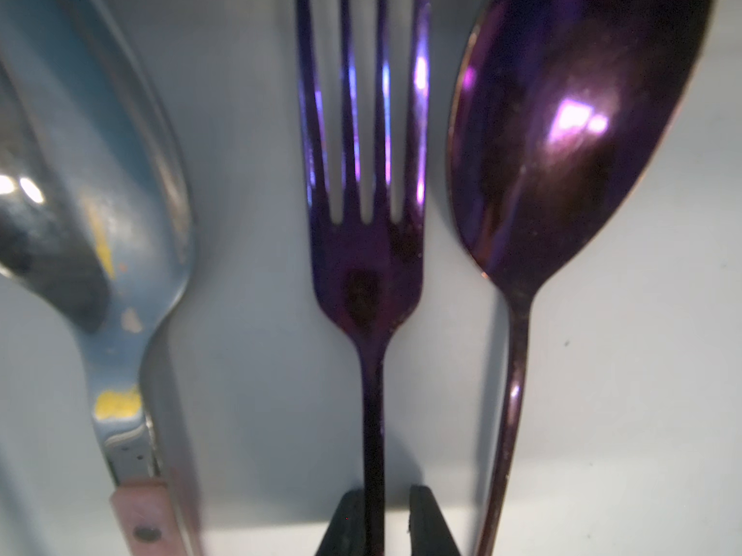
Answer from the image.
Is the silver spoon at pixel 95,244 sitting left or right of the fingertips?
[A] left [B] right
[A]
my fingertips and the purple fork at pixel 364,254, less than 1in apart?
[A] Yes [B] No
[B]
